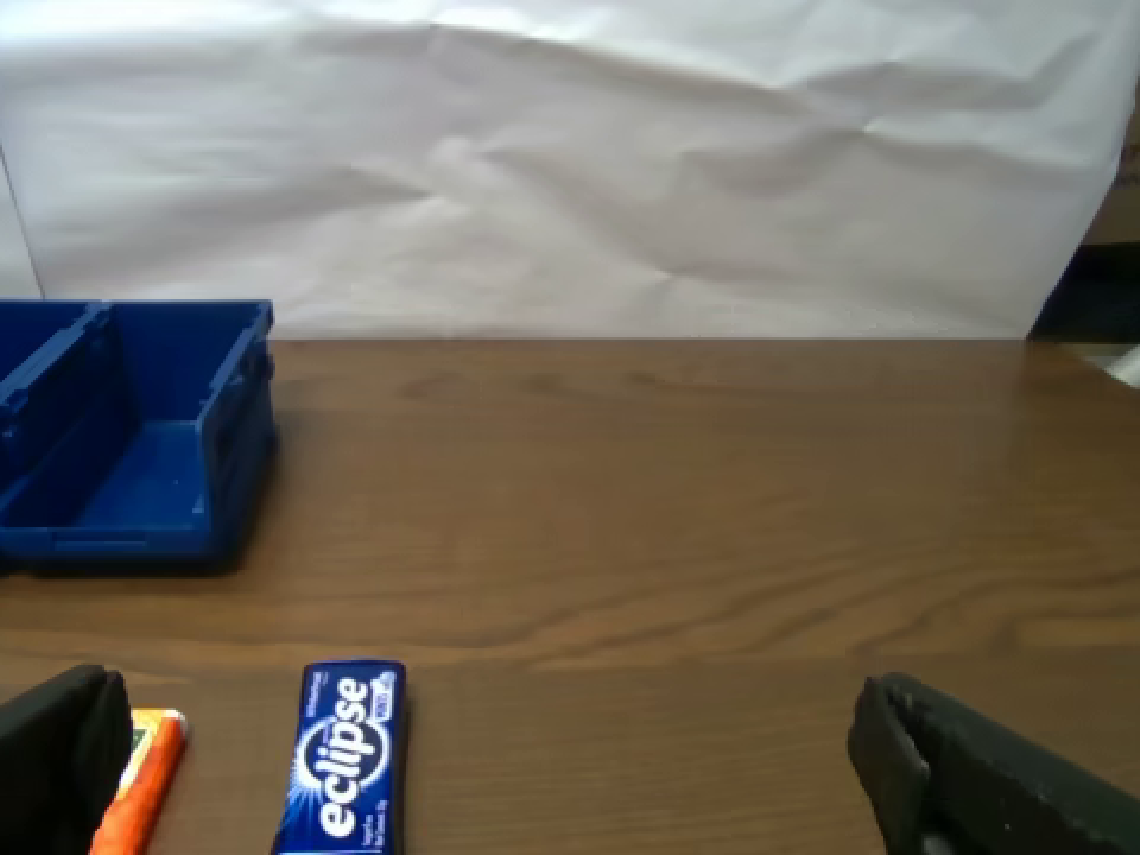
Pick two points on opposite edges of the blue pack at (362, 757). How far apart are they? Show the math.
Real size ≈ 3.6 cm
Endpoints: (293, 757), (402, 757)
Size in the image = 402 − 293 = 109 px
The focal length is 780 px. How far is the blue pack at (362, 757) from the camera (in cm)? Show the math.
Distance = focal length × real size ÷ size in the image = 780 × 3.6 ÷ 109 = 25.8 cm
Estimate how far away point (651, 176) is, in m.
0.56
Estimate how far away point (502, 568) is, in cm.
38.1
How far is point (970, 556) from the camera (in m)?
0.40
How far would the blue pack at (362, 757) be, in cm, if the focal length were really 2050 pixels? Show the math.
Distance = focal length × real size ÷ size in the image = 2050 × 3.6 ÷ 109 = 67.7 cm
